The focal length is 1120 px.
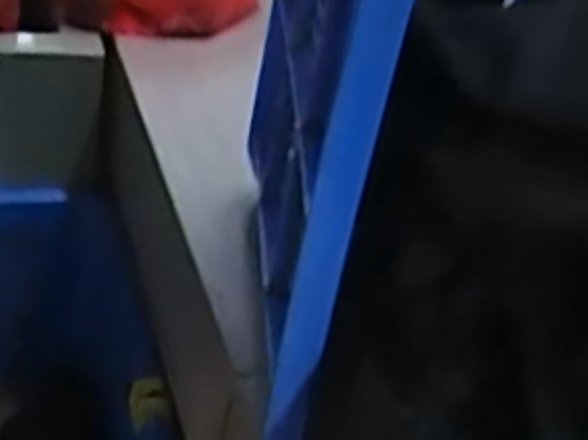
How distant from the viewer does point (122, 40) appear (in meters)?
0.907

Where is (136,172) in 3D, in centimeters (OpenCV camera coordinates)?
(-11.6, -3.5, 81.6)

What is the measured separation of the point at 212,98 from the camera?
854mm

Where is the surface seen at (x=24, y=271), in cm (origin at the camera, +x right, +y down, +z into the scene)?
(-22.9, 4.4, 93.9)

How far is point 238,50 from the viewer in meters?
0.903

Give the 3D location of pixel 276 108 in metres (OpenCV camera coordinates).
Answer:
(-0.012, -0.073, 0.738)

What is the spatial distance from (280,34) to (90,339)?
39.0 centimetres

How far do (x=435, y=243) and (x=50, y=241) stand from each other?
0.529 meters

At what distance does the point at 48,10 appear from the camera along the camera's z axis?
0.908 meters

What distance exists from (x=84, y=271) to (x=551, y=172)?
56.8 cm

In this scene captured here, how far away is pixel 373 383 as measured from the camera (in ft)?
1.665

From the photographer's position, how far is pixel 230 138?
0.795 metres

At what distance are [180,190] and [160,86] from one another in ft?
0.538

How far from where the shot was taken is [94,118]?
855 millimetres

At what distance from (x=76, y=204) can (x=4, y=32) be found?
0.503ft

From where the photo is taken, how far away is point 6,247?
93.3 cm

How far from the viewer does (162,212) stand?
30.42 inches

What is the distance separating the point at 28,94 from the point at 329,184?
1.384 feet
